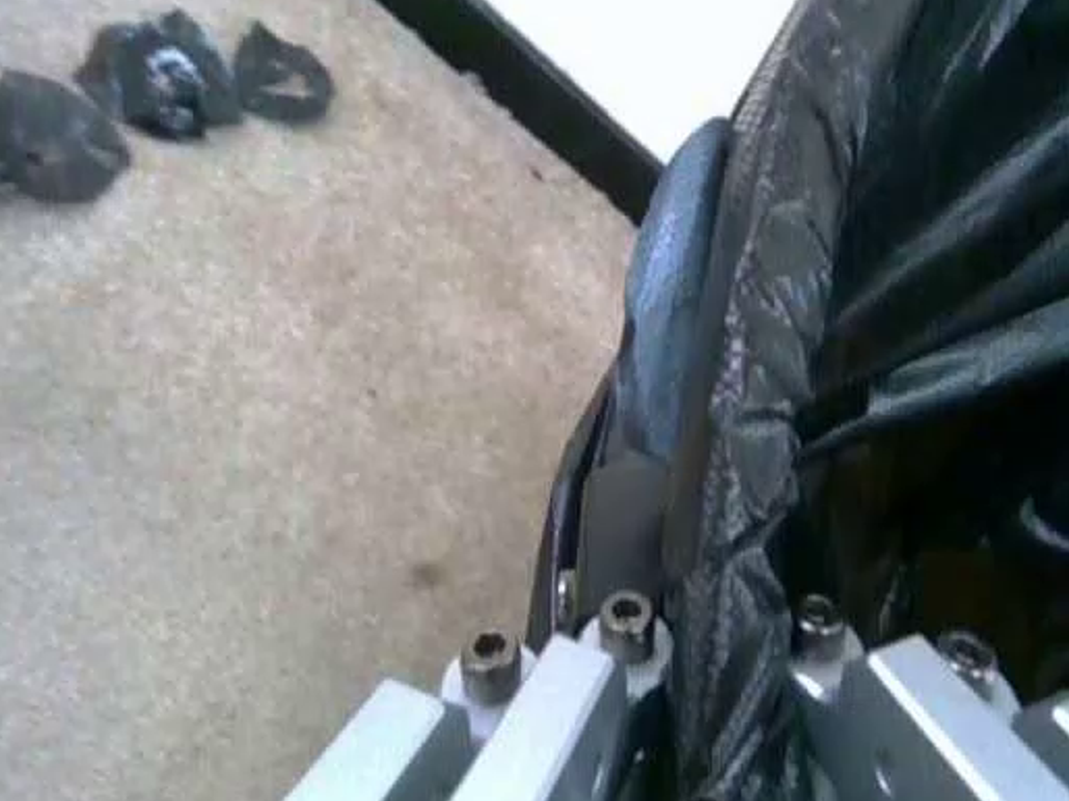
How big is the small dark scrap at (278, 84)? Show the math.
Real span: about 5.6 cm
Edge pixels: (261, 116), (301, 45)
Span in the image = sqrt((301 - 261)^2 + (116 - 45)^2) = 81 px
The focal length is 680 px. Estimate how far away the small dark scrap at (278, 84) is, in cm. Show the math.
Distance from the camera = focal length * real span / span in the image = 680 * 5.6 / 81 = 47.0 cm
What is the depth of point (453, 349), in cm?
45.4
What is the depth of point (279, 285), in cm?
40.6
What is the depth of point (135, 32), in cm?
41.1
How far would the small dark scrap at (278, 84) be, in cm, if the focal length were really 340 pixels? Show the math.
Distance from the camera = focal length * real span / span in the image = 340 * 5.6 / 81 = 23.5 cm
